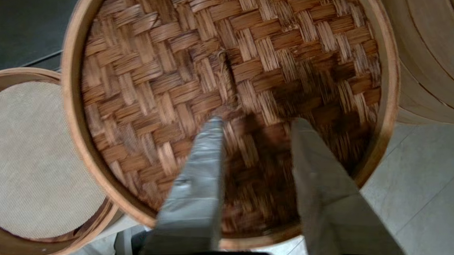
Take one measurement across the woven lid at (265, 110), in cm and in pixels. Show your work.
Real size ≈ 24.8 cm
Opposite edges: (84, 110), (377, 110)
Apparent size = 377 − 84 = 293 px
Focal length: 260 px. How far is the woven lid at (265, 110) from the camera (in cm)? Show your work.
Depth = focal length × real size / apparent size = 260 × 24.8 / 293 = 22.0 cm
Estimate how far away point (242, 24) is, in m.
0.203
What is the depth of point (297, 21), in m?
0.204
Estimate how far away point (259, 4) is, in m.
0.203
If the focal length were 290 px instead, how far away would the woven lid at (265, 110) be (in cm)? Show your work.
Depth = focal length × real size / apparent size = 290 × 24.8 / 293 = 24.5 cm
